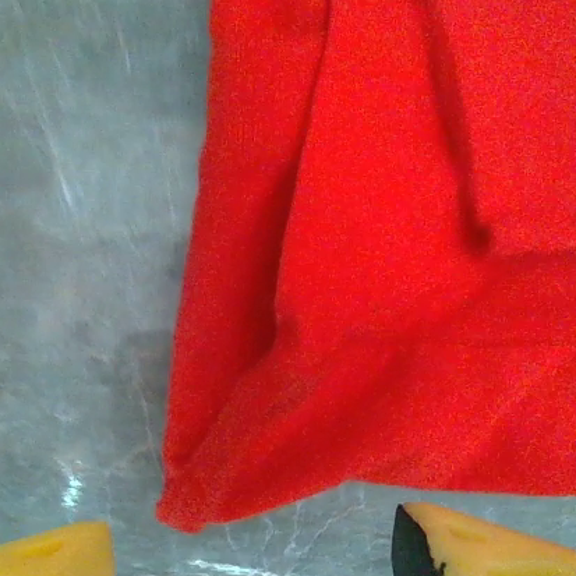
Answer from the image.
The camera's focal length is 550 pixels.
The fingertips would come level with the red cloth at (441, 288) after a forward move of 0.068 m.
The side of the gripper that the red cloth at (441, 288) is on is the right.
